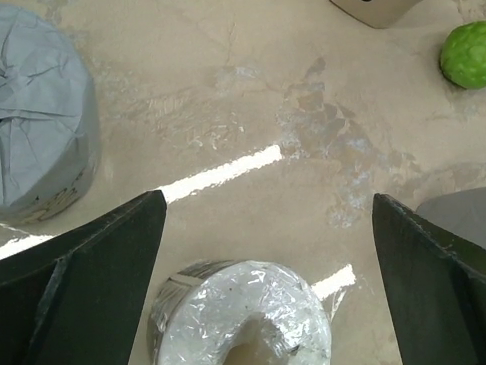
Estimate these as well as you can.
1. At a constant speed, which of the green lime or the pale grey roll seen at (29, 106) would the camera reach later if heading straight for it?
the green lime
2. With a depth crop keeping only points farther than some threshold, which of the pale grey roll or the green lime could be kept while the other is removed?
the green lime
3. If you tore the picture into two strips with a vertical tear separating the pale grey roll from the green lime, which strip would the green lime be on, the left or right strip?
right
4. Which side edge of the image is the green lime not nearer to than the pale grey roll, left or right?
left
